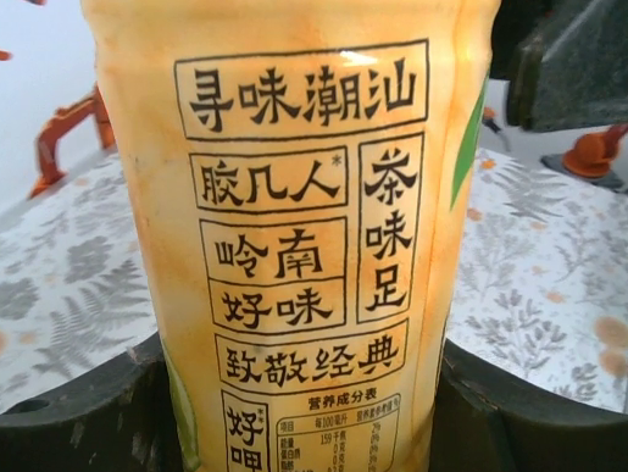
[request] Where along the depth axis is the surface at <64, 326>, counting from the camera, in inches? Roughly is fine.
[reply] 19
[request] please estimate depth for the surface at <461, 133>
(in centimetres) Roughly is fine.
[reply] 7
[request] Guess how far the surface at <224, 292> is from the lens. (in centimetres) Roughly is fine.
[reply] 7
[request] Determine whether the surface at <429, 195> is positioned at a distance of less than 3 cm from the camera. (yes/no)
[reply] no
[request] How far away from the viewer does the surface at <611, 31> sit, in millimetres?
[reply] 78
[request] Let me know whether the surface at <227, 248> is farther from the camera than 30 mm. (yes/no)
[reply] yes
